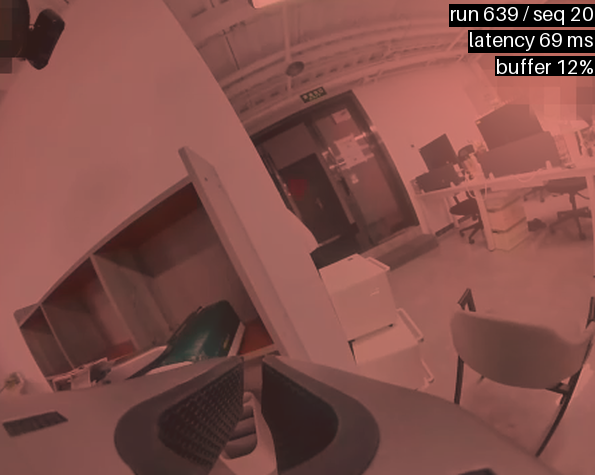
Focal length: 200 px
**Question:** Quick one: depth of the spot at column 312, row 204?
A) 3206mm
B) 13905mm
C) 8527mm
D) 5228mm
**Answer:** A

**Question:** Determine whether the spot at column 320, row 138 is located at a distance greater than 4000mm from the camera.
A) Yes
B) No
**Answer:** B

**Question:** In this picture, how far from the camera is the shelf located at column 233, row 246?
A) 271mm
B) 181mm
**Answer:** A

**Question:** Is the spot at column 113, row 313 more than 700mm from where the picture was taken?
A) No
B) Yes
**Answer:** A

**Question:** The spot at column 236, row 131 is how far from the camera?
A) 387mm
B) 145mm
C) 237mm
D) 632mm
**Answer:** A

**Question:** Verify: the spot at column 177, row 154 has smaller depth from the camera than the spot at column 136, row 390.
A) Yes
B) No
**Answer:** B

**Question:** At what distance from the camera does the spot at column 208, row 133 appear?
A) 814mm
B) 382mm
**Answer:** B

